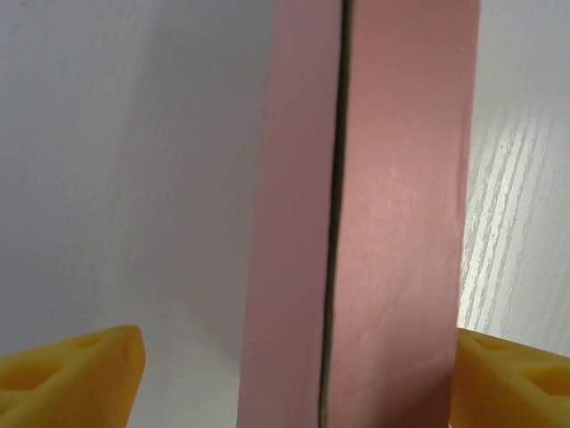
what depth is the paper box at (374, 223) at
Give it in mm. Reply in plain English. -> 72 mm.
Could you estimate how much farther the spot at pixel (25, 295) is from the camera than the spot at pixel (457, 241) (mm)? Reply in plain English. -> It's 104 mm farther away.
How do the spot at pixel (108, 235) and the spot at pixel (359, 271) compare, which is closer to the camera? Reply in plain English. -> Pretty sure it's the spot at pixel (359, 271).
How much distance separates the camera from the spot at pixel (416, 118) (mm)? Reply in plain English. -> The camera is 73 mm from the spot at pixel (416, 118).
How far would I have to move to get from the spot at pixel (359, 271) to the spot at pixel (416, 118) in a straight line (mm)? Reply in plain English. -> approx 34 mm
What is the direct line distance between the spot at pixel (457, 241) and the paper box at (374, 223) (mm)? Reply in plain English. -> About 19 mm.
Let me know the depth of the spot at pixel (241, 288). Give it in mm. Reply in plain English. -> About 171 mm from the camera.
